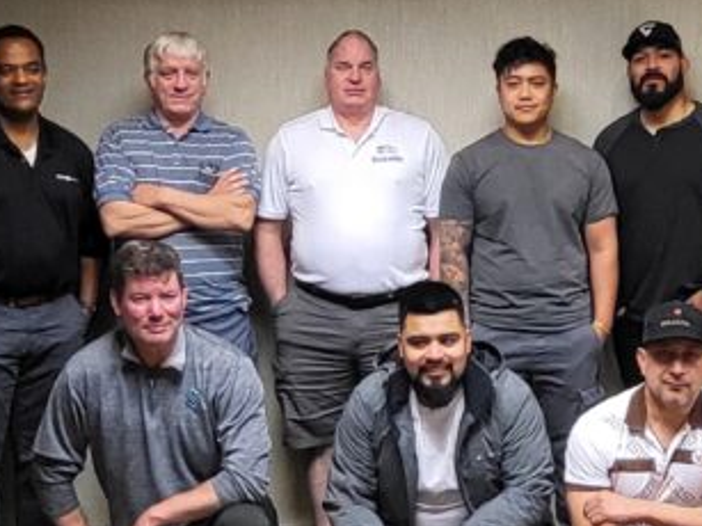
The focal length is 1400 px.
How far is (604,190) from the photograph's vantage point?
3962 mm

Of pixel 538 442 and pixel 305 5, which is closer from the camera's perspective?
pixel 538 442

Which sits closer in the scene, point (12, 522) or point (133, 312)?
point (133, 312)

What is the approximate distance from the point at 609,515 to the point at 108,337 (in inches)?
50.2

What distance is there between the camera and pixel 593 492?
3.06 m

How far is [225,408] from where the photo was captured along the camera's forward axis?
334 centimetres

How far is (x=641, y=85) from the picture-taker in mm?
4018

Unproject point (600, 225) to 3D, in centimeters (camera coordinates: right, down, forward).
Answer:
(71, -11, 396)

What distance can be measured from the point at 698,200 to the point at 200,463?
1594 mm

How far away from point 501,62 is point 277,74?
0.75m

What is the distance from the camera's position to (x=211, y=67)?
4.38 metres

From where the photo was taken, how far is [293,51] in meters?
4.36

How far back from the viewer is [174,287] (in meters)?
3.29

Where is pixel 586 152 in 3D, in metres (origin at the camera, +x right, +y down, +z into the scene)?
(0.67, -0.32, 4.00)

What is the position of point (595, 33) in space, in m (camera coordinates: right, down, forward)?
(0.75, -0.70, 4.29)

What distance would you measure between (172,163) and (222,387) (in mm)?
885

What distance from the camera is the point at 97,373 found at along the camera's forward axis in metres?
3.36

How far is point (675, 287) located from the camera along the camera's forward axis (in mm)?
3931

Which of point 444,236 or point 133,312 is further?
point 444,236

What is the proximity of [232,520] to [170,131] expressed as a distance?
49.3 inches

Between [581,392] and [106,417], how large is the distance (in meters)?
1.35
